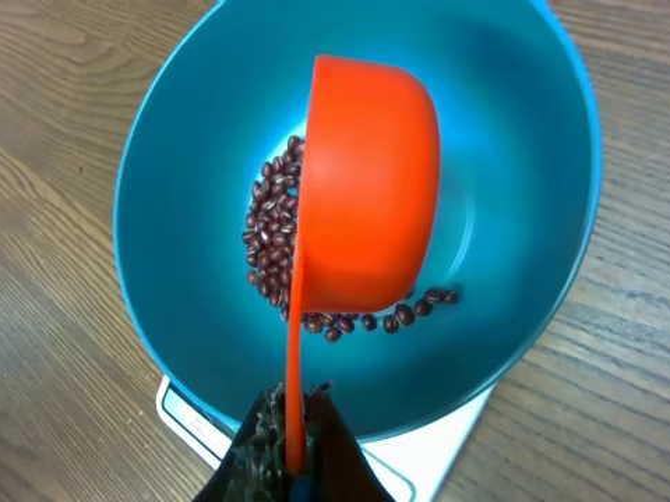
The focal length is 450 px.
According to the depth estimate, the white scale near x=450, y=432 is 19.3 cm from the camera.
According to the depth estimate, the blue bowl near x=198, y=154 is 20.3 cm from the camera.
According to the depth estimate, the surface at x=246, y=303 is 20.6 cm from the camera.
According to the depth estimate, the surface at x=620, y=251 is 20.3 cm from the camera.
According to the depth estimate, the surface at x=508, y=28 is 13.8 cm from the camera.
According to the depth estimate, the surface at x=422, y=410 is 12.7 cm from the camera.
